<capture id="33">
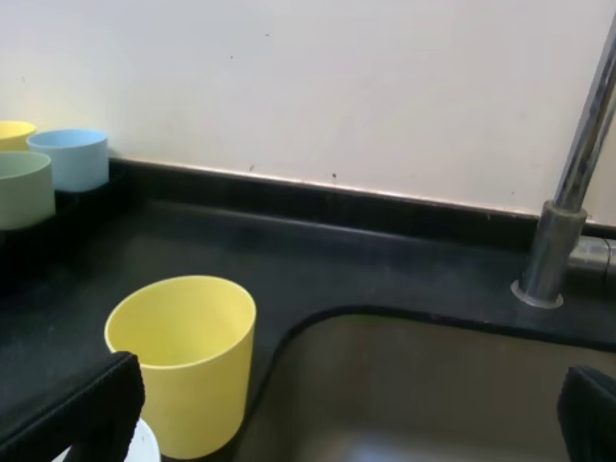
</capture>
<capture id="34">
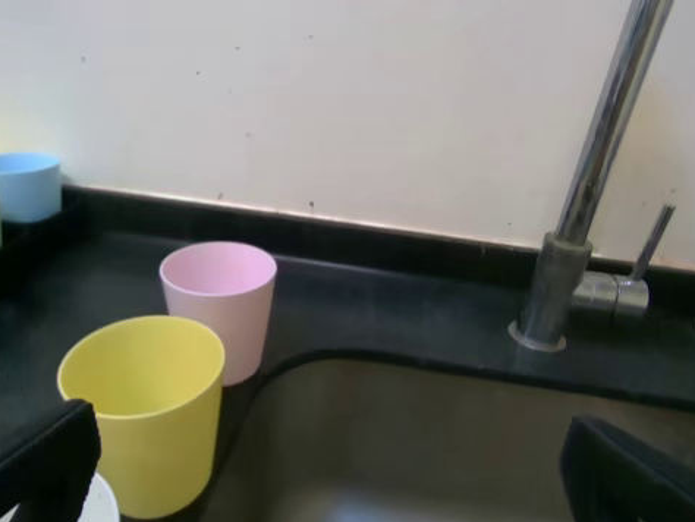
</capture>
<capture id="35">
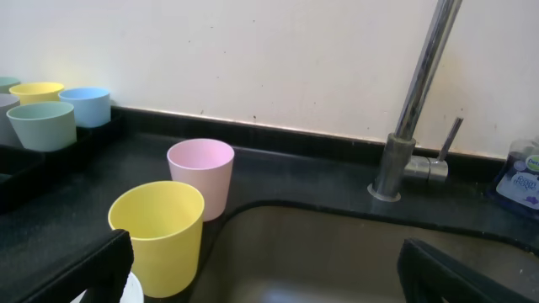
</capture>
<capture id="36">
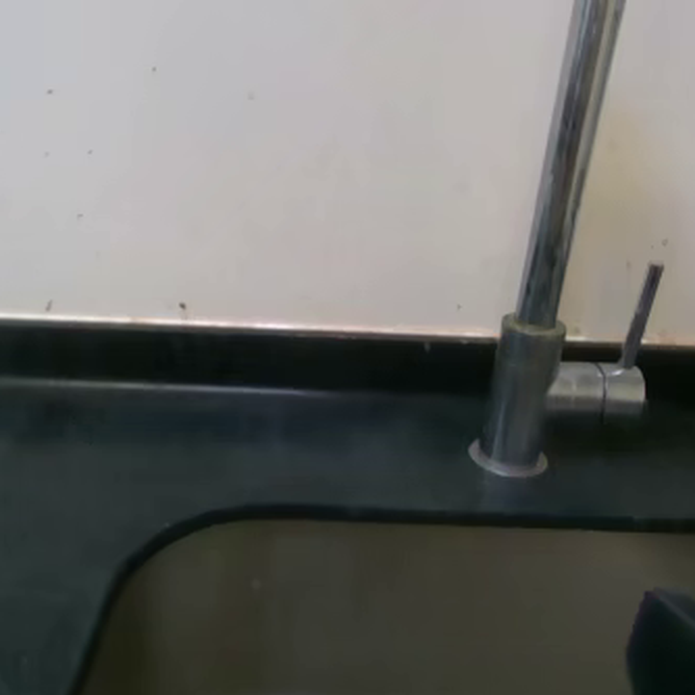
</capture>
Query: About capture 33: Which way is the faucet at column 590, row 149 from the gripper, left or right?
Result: right
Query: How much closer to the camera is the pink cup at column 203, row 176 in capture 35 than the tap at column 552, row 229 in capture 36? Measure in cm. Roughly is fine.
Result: 7 cm
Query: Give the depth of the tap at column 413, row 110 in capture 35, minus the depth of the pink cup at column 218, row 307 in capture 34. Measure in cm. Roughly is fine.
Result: 6 cm
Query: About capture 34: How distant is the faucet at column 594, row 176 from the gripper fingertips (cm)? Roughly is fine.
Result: 33 cm
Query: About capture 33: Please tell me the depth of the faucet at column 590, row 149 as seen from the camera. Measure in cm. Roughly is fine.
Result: 35 cm
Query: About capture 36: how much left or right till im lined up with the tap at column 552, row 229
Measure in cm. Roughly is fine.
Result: 13 cm to the right
